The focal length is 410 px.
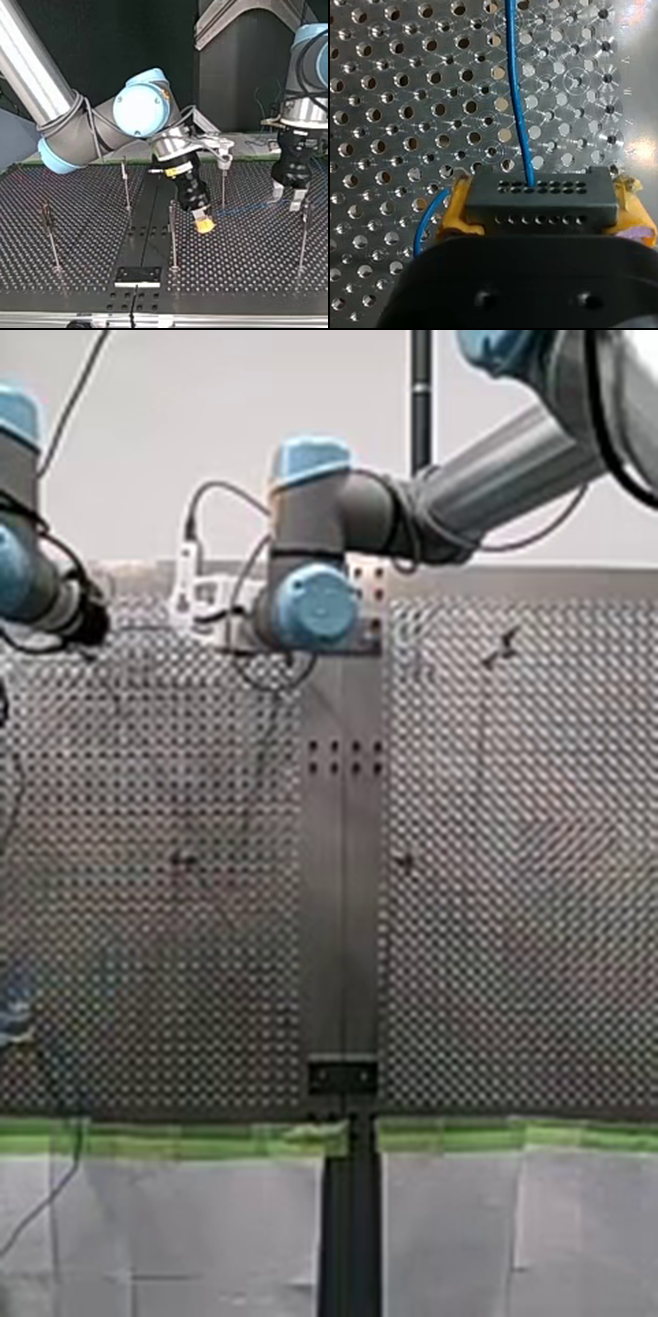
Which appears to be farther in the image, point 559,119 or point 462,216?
point 559,119

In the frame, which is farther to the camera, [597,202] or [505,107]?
[505,107]

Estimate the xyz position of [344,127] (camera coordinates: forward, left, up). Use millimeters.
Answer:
(284, 97, 23)

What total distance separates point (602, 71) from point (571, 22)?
3.8 cm

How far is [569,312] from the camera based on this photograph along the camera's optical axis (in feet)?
0.229

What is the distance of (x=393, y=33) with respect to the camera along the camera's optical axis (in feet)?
0.910

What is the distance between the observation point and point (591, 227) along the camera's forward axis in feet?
0.379

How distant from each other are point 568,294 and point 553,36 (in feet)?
0.747

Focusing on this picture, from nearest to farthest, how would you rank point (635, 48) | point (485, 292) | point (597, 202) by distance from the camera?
point (485, 292), point (597, 202), point (635, 48)

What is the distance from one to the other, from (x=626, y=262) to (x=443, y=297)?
3.5cm

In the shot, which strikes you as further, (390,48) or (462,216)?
(390,48)

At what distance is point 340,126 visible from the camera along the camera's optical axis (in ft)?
0.932

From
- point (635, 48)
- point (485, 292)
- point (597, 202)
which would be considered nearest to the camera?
point (485, 292)

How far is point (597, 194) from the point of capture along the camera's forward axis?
0.379 ft

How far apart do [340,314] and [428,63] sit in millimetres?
180

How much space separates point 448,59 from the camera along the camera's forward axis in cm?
28.0

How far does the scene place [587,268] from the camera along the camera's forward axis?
0.257ft

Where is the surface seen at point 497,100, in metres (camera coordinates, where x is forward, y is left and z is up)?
(0.278, -0.002, 0.043)

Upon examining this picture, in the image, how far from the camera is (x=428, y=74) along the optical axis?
0.279m

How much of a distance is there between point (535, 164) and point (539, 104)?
41 millimetres

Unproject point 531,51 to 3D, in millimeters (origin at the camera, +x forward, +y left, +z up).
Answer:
(274, -25, 75)

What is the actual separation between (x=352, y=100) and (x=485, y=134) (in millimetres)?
89

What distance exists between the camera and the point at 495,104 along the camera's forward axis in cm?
27.9
